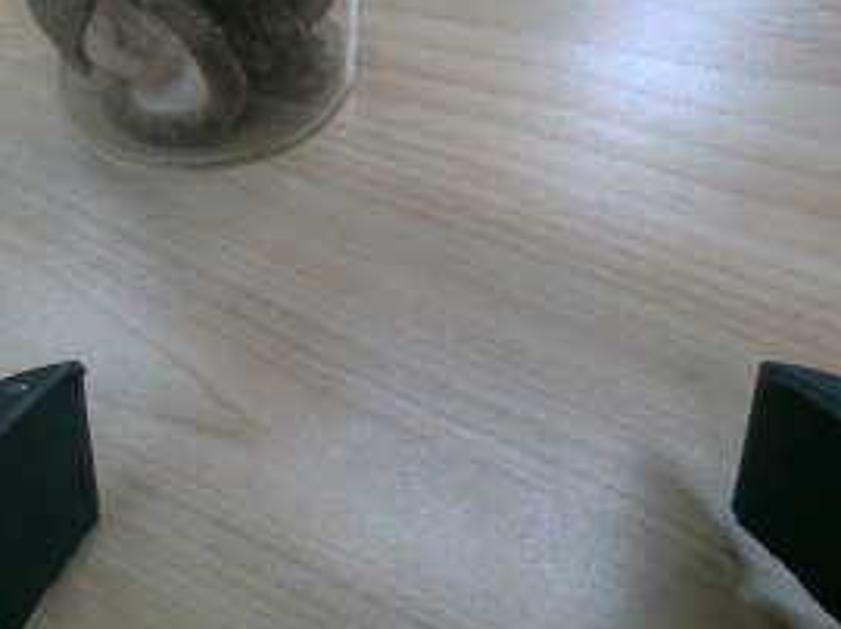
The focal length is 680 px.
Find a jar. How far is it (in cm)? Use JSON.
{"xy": [200, 54], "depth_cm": 11.2}
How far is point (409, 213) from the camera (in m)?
0.126
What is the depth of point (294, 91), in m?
0.125
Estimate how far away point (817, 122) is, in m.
0.141
